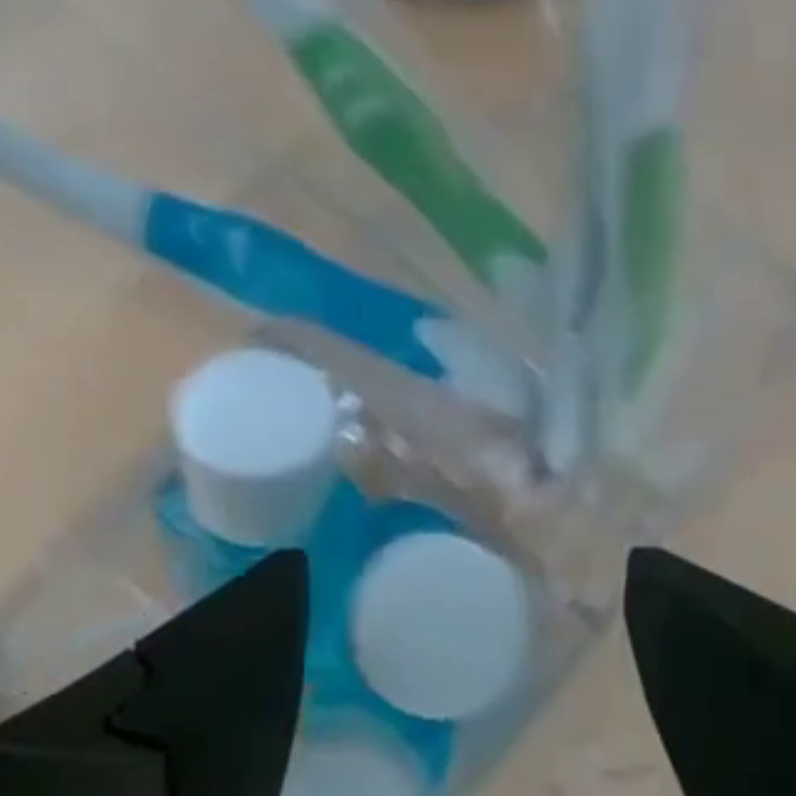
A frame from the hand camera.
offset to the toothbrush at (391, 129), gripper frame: 1.0 cm left, 5.9 cm up, 12.0 cm forward.
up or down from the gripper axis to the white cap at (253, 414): Up.
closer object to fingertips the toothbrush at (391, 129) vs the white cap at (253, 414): The white cap.
